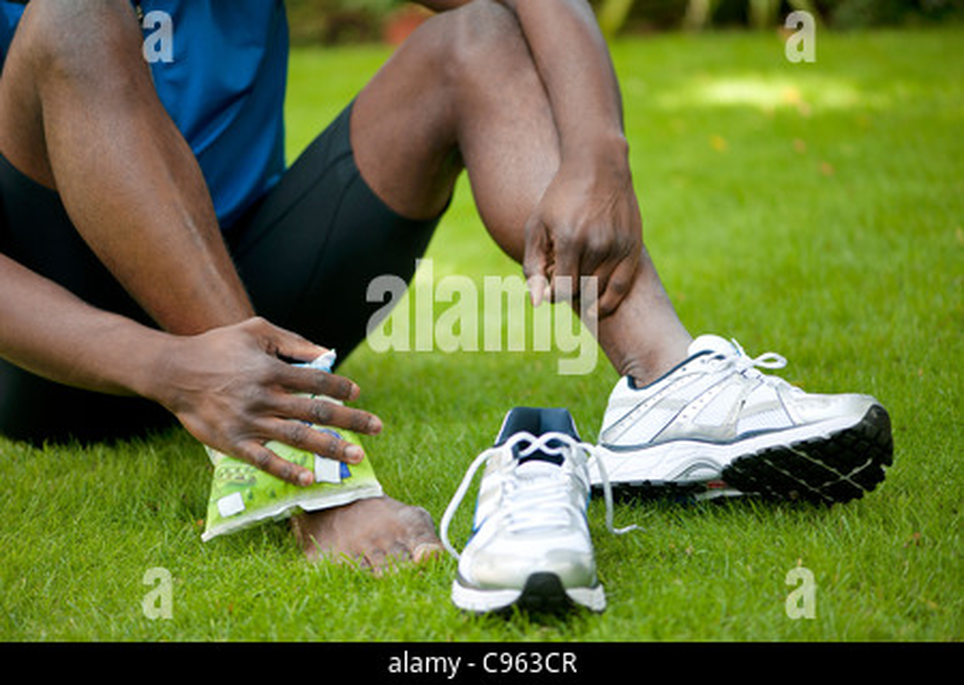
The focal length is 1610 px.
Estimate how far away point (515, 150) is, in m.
1.60
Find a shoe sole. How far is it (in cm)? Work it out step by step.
Pixel: (765, 465)
Opposite edges: (594, 480), (892, 452)
Apparent size = √((892 − 594)² + (480 − 452)²) = 299 px
Actual size ≈ 27.3 cm
Distance from the camera = focal length × actual size ÷ apparent size = 1610 × 27.3 ÷ 299 = 147.0 cm
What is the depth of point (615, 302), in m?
1.56
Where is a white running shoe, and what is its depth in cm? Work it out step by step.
Pixel: (740, 433)
Opposite edges: (603, 422), (892, 444)
Apparent size = √((892 − 603)² + (444 − 422)²) = 290 px
Actual size ≈ 27.2 cm
Distance from the camera = focal length × actual size ÷ apparent size = 1610 × 27.2 ÷ 290 = 151.0 cm
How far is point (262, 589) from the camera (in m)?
1.44
